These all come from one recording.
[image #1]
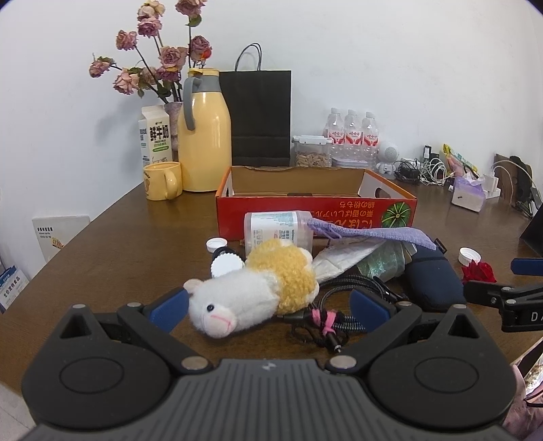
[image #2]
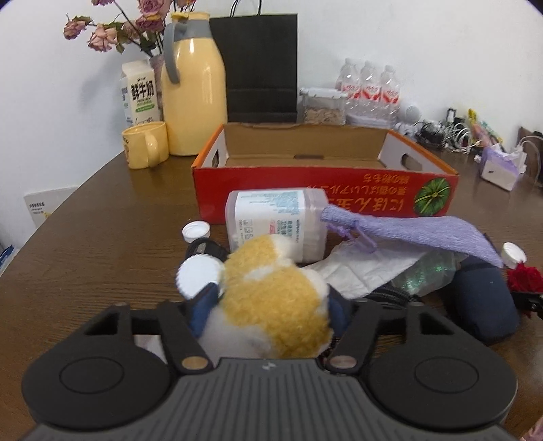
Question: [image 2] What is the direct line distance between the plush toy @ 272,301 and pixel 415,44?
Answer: 89 cm

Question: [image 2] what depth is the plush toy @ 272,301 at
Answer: 12 cm

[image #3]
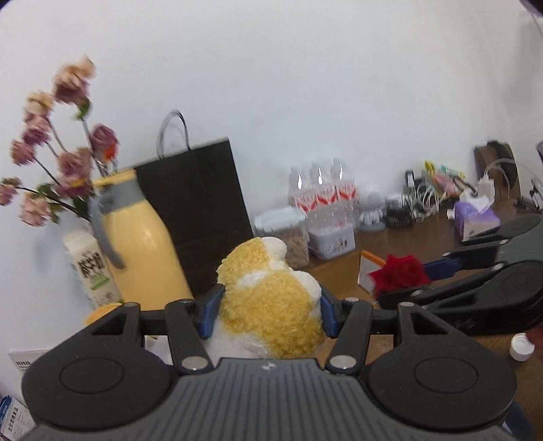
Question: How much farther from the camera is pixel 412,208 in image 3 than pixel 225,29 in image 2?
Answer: 25 cm

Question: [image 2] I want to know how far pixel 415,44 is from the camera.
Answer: 56 cm

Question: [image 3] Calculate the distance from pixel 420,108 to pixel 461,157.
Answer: 33 cm

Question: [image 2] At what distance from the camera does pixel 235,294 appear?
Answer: 12 cm

